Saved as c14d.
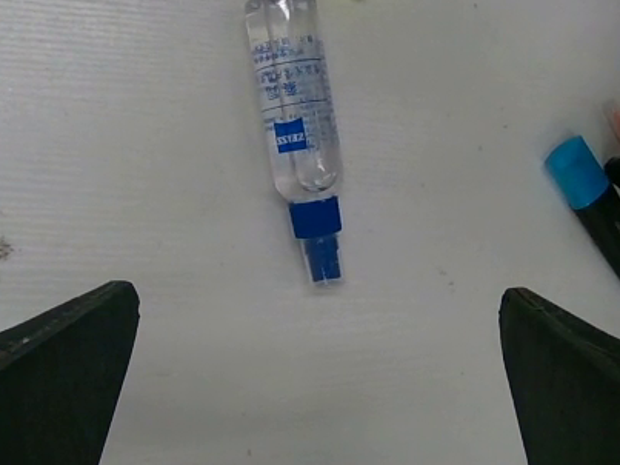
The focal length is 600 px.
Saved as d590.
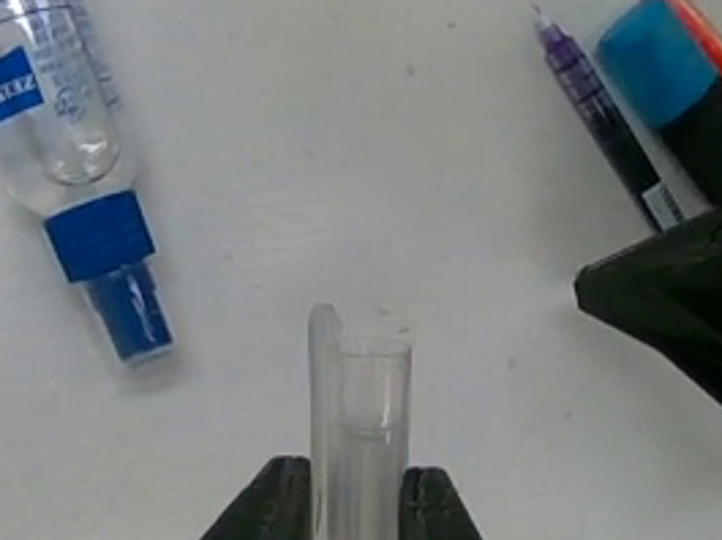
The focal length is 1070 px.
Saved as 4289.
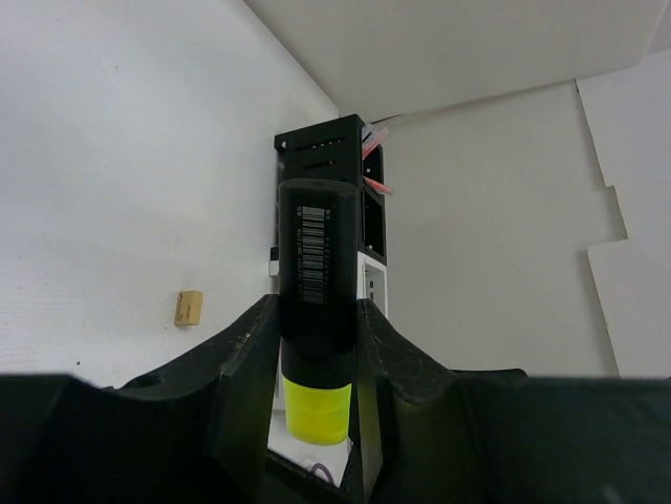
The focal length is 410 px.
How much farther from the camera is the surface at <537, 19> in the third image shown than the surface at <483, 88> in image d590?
295 mm
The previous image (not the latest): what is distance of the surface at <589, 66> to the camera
324 mm
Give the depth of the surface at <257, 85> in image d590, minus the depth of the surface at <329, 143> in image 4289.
-261 mm
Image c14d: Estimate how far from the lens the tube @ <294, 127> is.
256 mm
